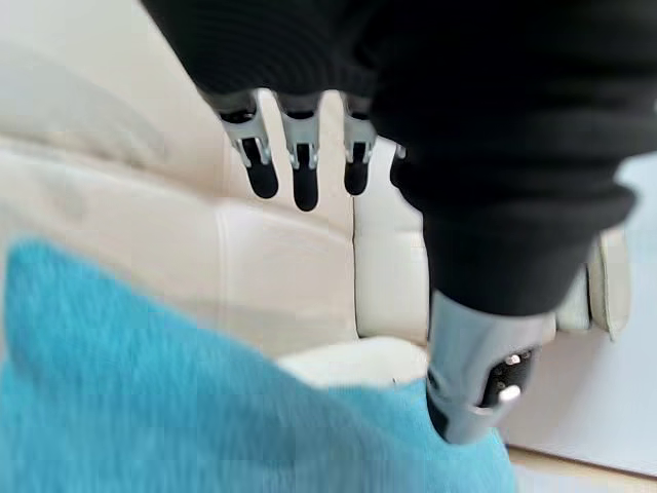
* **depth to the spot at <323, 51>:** 6.1 cm.
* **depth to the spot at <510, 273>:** 6.0 cm.
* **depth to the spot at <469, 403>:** 8.5 cm.
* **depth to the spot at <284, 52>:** 6.4 cm.
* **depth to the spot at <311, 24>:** 5.7 cm.
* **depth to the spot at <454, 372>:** 8.1 cm.
